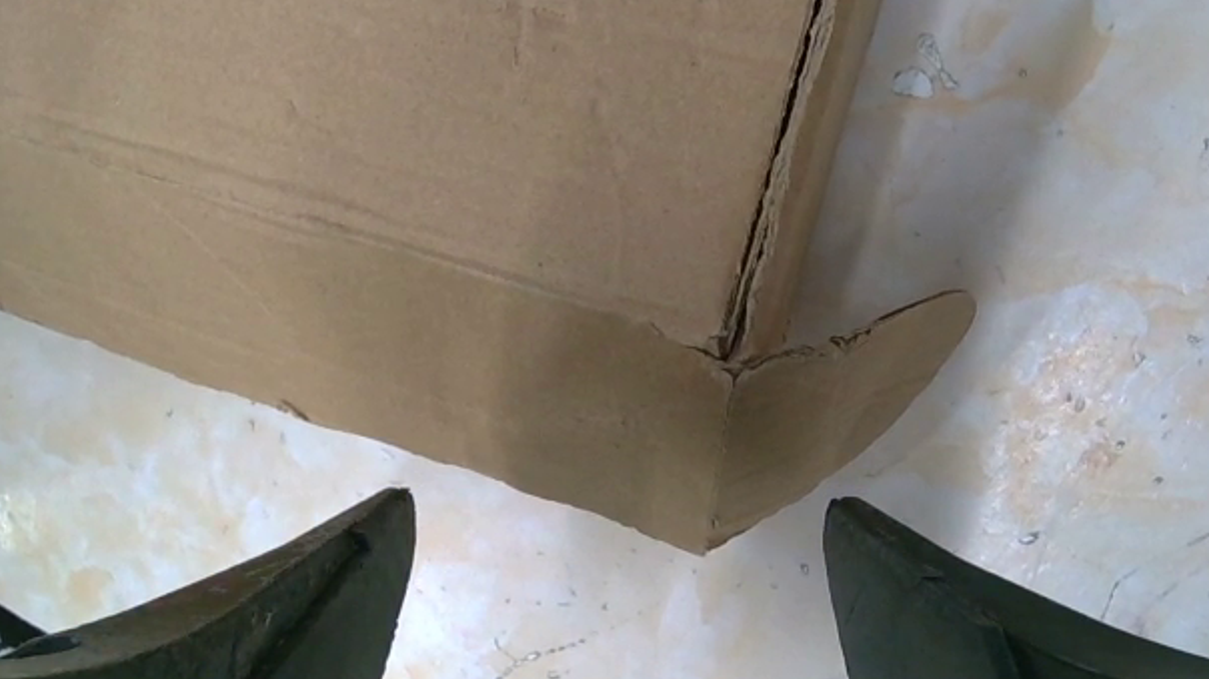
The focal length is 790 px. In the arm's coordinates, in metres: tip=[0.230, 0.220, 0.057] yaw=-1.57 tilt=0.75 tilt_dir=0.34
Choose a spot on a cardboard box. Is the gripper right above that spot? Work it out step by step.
Cardboard box: pixel (463, 193)
Where the gripper would land: (610, 517)
Error right in the picture ≈ -0.022 m
Error up in the picture ≈ 0.059 m
Picture right, in the arm's axes = (cos(yaw), sin(yaw)) = (cos(-1.57), sin(-1.57)) = (0.001, -1.000)
Picture up, in the arm's axes = (-sin(yaw), cos(yaw)) = (1.000, 0.001)
Move = error right · picture right + error up · picture up = -0.022 · (0.001, -1.000) + 0.059 · (1.000, 0.001) = (0.059, 0.022) m
New position = tip + move = (0.230, 0.220) + (0.059, 0.022) = (0.289, 0.242) m
Distance to move = √(0.059² + 0.022²) = 0.063 m
Lined up (within 0.02 m)? 0.063 ≥ 0.02, so no
